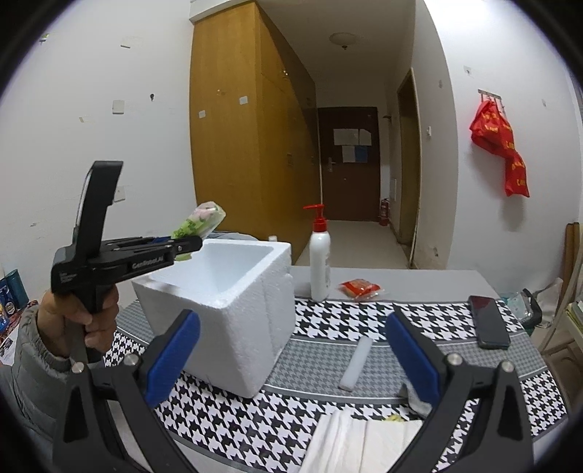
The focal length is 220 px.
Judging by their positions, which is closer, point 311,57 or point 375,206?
point 311,57

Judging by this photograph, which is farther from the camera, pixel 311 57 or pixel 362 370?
pixel 311 57

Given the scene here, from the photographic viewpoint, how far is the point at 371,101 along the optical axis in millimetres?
3004

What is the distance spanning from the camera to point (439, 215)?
133.3 cm

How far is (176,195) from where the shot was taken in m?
1.431

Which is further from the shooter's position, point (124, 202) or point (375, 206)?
point (375, 206)

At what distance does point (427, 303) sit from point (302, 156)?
2.465 metres

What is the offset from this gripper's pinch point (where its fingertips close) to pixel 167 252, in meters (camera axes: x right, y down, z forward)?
(-0.115, -0.032, 0.052)

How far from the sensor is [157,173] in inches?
48.09

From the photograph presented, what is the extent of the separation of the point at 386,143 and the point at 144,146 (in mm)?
3484

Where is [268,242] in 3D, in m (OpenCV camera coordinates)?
(-0.036, -0.008, 0.350)

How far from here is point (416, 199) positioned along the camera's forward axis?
7.784 feet

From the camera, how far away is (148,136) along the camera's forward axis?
1085mm

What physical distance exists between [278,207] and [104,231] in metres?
1.317

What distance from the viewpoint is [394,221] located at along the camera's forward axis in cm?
300.2

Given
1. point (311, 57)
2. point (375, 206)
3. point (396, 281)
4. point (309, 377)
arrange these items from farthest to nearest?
1. point (375, 206)
2. point (311, 57)
3. point (396, 281)
4. point (309, 377)

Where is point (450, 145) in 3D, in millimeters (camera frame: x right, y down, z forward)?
(994, -639, 1025)

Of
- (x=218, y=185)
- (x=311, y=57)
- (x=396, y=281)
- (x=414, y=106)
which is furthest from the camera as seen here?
(x=311, y=57)

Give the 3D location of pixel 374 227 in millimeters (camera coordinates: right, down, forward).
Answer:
(1349, -332, 3480)

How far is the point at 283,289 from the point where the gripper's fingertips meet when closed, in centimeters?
18.6

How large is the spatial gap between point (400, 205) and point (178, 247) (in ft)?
9.582

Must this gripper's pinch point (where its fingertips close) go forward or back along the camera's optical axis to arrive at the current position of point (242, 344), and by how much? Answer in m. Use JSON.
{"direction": "forward", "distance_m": 0.085}

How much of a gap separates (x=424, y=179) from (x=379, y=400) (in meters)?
1.919

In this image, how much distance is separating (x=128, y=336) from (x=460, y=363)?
0.516m

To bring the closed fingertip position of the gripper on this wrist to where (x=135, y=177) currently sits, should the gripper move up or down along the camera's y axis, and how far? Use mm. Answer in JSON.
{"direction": "up", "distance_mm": 461}

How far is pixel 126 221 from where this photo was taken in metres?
1.034

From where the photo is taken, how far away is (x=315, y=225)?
433 mm
